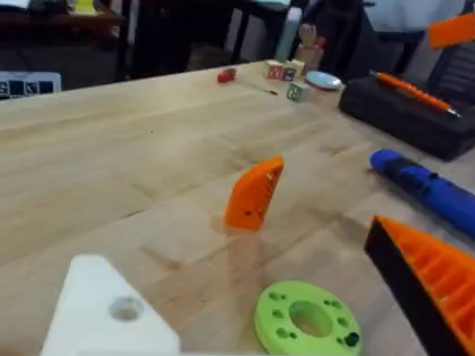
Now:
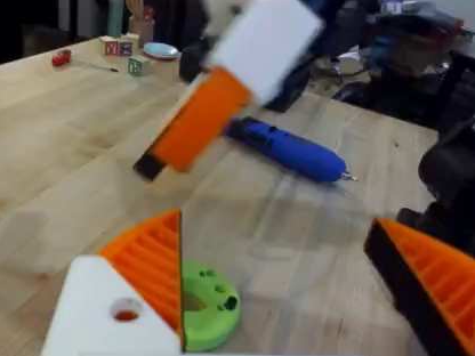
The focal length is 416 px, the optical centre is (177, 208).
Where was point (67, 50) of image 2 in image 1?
[233, 69]
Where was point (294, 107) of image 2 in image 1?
[463, 158]
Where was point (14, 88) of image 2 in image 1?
[180, 96]
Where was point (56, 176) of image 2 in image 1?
[202, 179]
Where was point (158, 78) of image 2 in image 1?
[315, 106]
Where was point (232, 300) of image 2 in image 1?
[354, 337]
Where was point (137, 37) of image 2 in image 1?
[302, 64]
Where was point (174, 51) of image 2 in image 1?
[337, 83]
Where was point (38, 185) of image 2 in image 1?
[185, 184]
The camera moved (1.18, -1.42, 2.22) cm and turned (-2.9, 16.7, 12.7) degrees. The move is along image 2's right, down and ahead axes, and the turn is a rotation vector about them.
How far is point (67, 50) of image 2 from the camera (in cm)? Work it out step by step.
Same point in image 1: (233, 69)
Lens distortion: small
With the camera's turn undone = (233, 69) rotated by (2.9, -16.7, -12.7) degrees = (76, 47)
Parallax in x = 76 − 67 = 9 px, too small to triangulate
Depth ≈ 84.2 cm
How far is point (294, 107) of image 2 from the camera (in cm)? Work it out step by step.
Same point in image 1: (463, 158)
Lens distortion: small
With the camera's turn undone = (463, 158) rotated by (2.9, -16.7, -12.7) degrees = (296, 103)
Parallax in y = 103 − 107 = -4 px, too small to triangulate
Depth ≈ 83.5 cm
